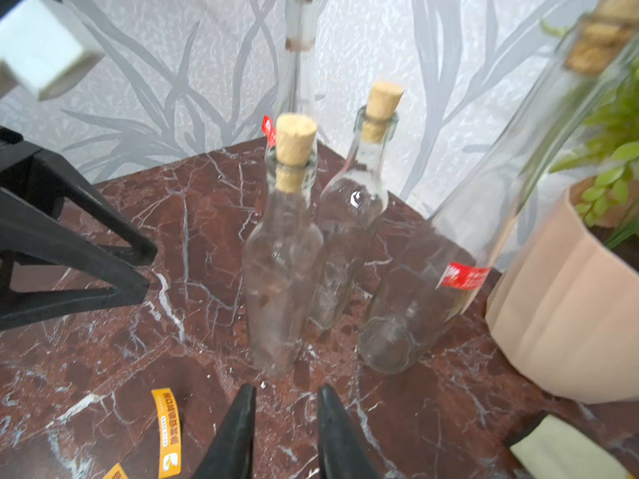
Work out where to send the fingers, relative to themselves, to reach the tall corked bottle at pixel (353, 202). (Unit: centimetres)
5.7 cm right; 1.2 cm up; 16.0 cm forward
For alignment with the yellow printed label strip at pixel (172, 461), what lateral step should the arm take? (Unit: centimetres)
11.3 cm left
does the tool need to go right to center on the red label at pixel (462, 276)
yes
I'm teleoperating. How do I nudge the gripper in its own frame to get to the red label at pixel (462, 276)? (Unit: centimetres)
13.2 cm right; 2.5 cm down; 10.9 cm forward
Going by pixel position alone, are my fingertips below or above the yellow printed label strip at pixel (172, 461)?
above
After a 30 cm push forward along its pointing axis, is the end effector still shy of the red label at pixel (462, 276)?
no
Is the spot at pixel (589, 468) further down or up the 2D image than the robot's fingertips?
down
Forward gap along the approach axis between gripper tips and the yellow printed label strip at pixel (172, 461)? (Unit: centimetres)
8.4 cm
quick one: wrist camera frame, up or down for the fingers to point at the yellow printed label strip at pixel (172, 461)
down
